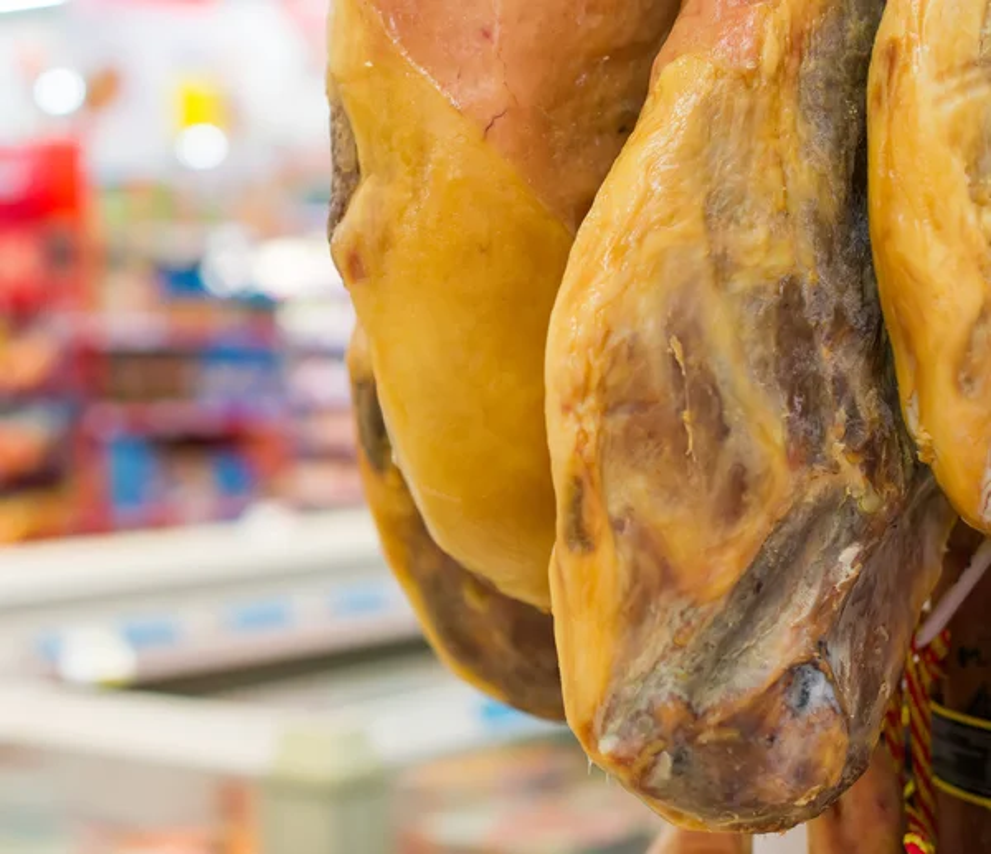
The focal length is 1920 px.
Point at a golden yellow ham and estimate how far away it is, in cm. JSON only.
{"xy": [445, 585], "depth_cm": 124.8}
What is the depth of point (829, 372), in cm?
114.8
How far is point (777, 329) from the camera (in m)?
1.144
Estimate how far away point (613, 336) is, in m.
1.134
